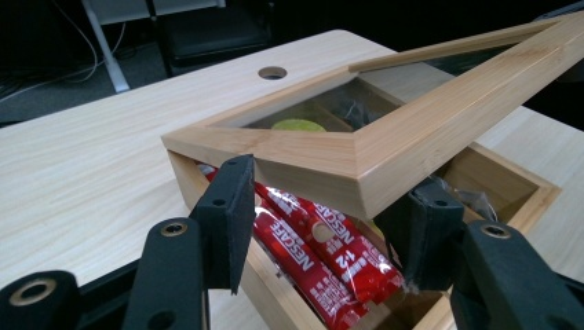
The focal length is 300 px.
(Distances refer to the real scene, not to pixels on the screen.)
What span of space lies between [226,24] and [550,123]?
1.172m

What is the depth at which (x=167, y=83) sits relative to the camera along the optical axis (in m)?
0.482

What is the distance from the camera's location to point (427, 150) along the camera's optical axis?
0.280 feet

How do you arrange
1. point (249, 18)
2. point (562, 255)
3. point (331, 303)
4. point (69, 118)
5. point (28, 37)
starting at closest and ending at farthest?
point (331, 303), point (562, 255), point (69, 118), point (249, 18), point (28, 37)

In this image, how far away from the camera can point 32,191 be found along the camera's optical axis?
12.37 inches

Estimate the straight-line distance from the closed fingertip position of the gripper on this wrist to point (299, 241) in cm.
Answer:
9.6

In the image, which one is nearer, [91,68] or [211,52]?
[211,52]

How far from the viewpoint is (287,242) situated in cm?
19.8

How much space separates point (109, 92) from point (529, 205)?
1.900 meters

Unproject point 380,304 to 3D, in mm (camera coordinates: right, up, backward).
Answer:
(54, -85, -181)

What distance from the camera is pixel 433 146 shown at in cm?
8.7

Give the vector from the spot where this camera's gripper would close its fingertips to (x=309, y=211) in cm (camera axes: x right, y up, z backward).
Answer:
(0.2, -2.4, -9.4)

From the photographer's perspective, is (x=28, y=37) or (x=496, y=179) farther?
(x=28, y=37)

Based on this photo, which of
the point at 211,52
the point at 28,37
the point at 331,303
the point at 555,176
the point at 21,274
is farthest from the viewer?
the point at 28,37

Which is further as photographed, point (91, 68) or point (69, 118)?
point (91, 68)

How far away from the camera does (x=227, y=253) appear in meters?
0.074

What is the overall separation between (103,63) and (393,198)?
7.376 ft

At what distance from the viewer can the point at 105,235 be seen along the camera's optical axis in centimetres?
27.9

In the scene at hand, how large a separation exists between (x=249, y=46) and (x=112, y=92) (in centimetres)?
96.5

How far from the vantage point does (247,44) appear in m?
1.147

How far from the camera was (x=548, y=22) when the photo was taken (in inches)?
7.90

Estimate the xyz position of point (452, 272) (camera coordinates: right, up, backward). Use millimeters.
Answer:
(40, -27, -75)

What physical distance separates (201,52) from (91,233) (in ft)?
3.156

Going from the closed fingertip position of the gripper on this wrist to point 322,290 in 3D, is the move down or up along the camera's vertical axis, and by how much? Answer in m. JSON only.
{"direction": "down", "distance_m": 0.068}

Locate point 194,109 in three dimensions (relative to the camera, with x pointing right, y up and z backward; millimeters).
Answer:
(-140, 81, -430)

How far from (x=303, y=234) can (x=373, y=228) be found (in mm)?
48

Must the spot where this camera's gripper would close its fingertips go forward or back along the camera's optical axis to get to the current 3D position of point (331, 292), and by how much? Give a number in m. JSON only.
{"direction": "forward", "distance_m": 0.065}
